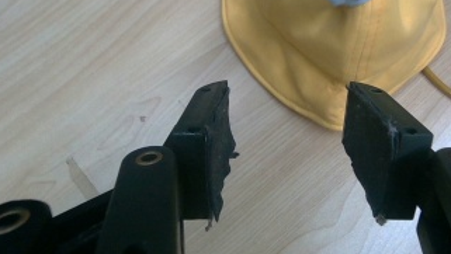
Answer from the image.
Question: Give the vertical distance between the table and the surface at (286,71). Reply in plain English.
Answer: Measured up from the table, the surface at (286,71) is at 0.8 inches.

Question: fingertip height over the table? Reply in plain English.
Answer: The tool tip's height over the table is 4.9 inches.

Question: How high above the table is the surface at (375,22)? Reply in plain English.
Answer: Measured up from the table, the surface at (375,22) is at 3.5 inches.

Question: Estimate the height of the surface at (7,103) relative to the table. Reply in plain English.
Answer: Measured up from the table, the surface at (7,103) is at 0.0 inches.

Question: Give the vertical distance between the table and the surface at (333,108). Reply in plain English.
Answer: Measured up from the table, the surface at (333,108) is at 1.3 inches.

